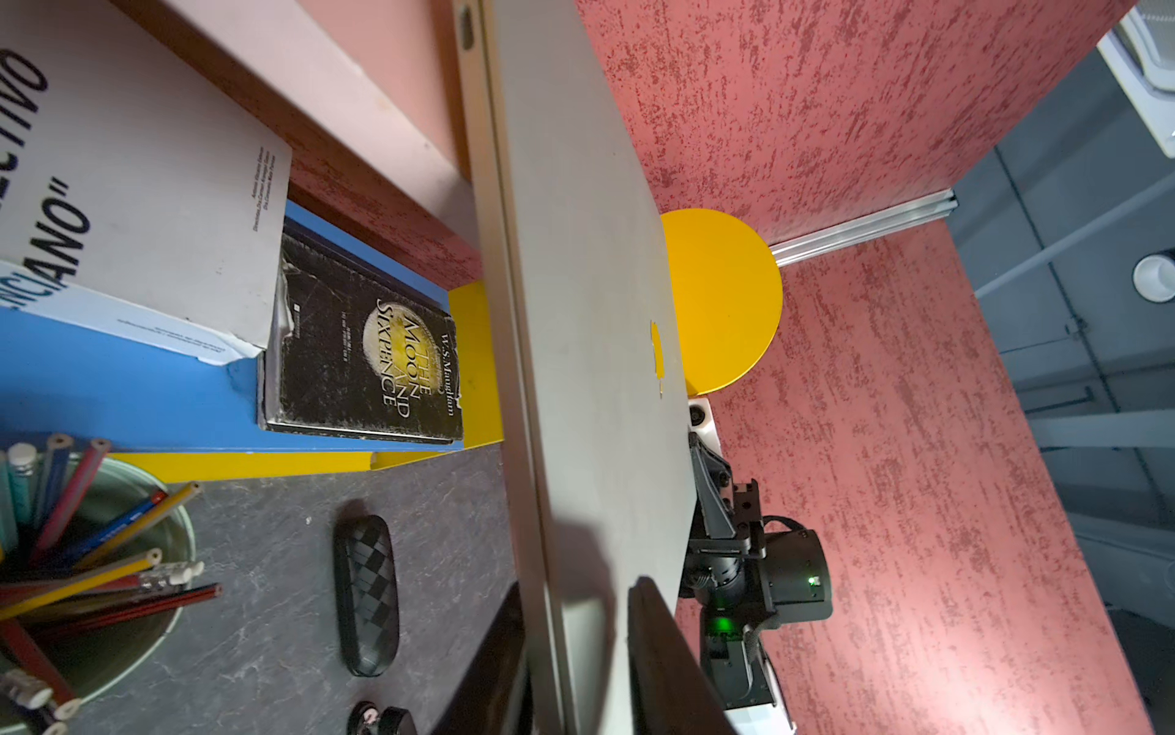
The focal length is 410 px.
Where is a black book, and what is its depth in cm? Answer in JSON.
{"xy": [361, 356], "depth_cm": 36.7}
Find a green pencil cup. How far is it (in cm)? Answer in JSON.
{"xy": [104, 654], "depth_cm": 20.8}
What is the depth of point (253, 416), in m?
0.288
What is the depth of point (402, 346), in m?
0.424
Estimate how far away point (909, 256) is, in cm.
77.3
